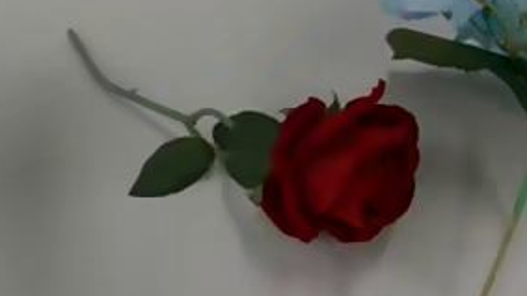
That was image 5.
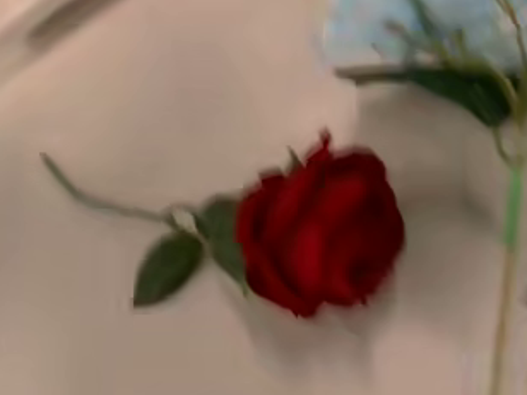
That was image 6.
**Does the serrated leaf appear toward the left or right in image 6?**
left

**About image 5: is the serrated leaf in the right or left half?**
left

